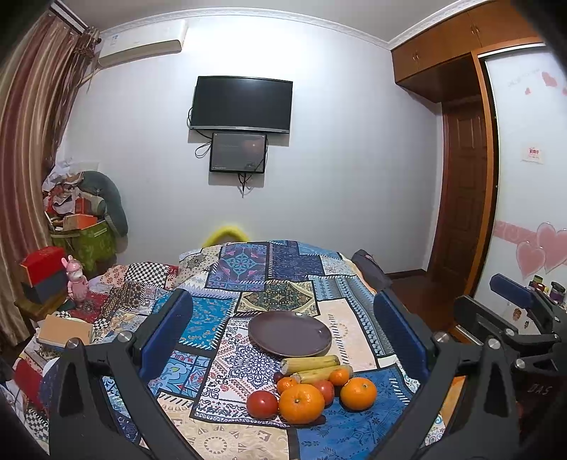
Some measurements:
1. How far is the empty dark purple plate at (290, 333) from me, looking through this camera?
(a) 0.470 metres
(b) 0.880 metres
(a) 0.470 metres
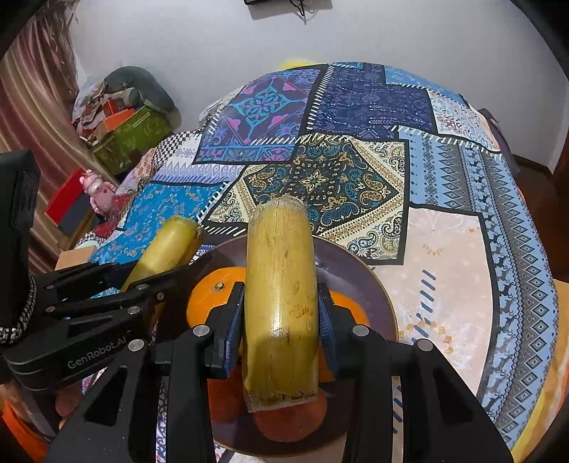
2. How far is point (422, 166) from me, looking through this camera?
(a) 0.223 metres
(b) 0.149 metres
(a) 0.223 metres
